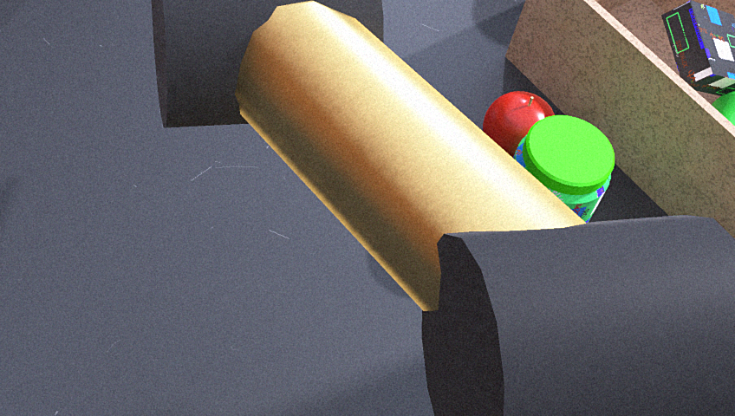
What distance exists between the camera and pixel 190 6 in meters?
0.522

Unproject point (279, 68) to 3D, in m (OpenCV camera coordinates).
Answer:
(-0.042, -0.066, 0.516)

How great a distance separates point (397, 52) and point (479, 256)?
0.639 m

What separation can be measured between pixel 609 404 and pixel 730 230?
55.5 cm

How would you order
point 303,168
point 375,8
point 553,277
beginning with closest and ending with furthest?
point 553,277
point 303,168
point 375,8

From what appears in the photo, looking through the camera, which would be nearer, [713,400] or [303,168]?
[713,400]

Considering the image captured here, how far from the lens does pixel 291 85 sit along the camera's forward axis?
0.510m

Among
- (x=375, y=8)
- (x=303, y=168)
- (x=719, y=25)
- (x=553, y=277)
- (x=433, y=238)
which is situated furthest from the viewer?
(x=719, y=25)

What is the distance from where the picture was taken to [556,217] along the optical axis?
1.455 feet

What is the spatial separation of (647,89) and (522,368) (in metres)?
0.578

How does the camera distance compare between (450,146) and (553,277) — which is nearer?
(553,277)

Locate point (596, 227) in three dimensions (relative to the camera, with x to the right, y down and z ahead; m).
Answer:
(0.091, 0.008, 0.431)

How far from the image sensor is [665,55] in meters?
1.075

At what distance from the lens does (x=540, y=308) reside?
15.46 inches

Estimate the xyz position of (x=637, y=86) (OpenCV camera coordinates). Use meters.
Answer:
(0.229, -0.103, 0.919)

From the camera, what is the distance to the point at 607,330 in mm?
395

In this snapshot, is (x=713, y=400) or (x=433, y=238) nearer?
(x=713, y=400)

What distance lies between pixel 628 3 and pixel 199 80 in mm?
694

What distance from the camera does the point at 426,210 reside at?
45.4cm

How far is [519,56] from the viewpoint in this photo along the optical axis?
3.368 ft

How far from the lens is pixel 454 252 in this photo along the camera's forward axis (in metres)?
0.428

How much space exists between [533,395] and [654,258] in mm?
75

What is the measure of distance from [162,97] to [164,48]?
45 mm
